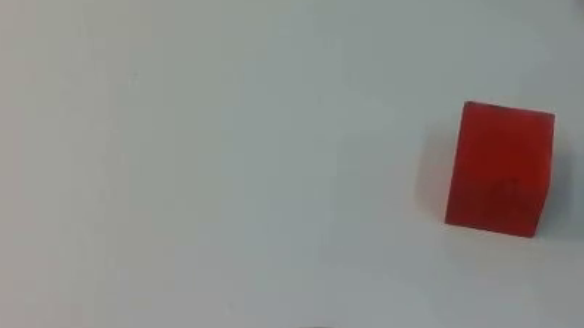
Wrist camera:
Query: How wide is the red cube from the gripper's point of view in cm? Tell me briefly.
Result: 4.8 cm
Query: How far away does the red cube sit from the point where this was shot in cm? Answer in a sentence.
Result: That's 44.6 cm.
